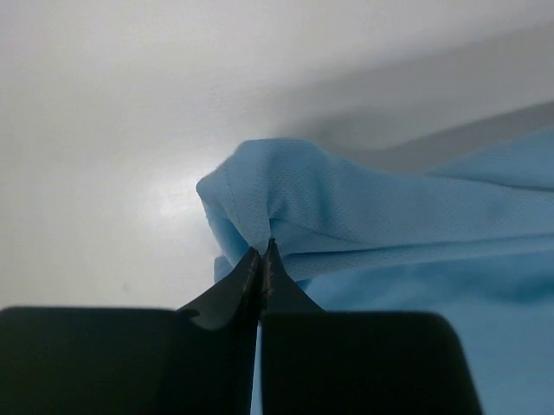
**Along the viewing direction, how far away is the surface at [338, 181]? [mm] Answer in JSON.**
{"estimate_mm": 197}

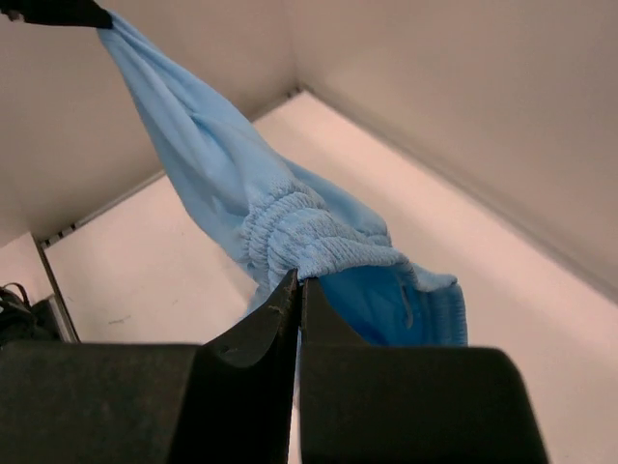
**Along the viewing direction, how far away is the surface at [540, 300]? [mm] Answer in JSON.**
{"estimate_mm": 612}

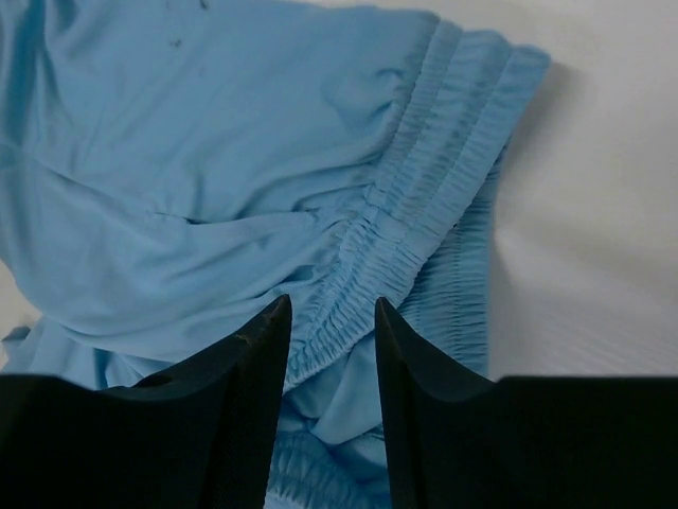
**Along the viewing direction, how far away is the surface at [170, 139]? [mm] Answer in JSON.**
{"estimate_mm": 273}

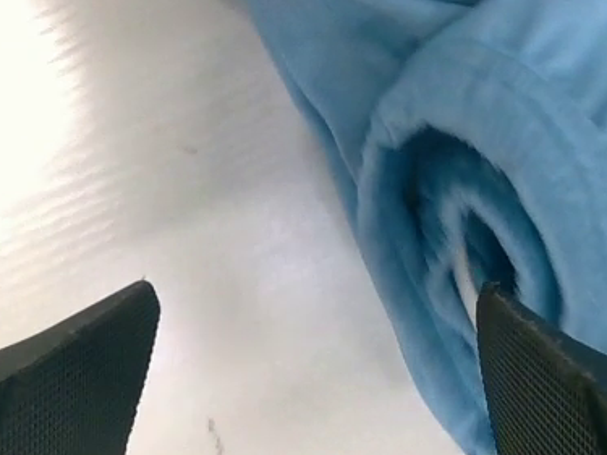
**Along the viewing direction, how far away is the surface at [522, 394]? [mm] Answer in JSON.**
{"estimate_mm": 108}

